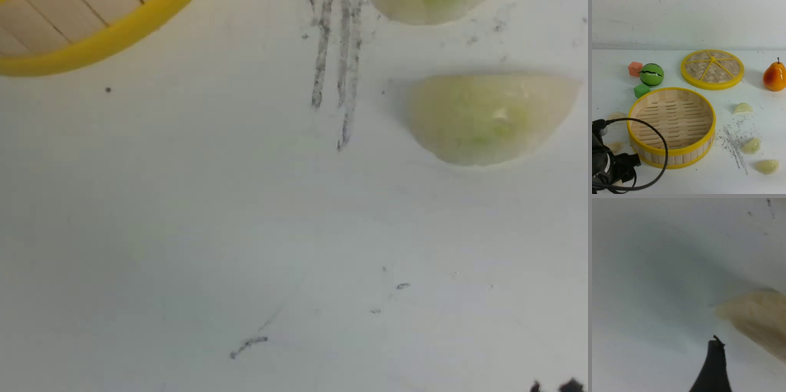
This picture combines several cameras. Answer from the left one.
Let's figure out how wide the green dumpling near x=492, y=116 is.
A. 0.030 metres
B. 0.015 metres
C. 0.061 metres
A.
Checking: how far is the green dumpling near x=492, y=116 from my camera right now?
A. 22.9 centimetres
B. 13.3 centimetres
A.
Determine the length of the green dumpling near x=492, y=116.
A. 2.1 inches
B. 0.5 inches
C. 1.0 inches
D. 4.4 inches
A.
